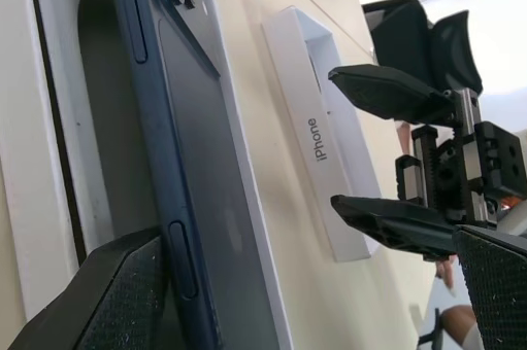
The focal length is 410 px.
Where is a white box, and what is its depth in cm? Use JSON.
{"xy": [302, 46], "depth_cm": 29.4}
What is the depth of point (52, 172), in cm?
9.6
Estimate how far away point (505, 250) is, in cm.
7.8
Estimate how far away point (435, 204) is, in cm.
21.5
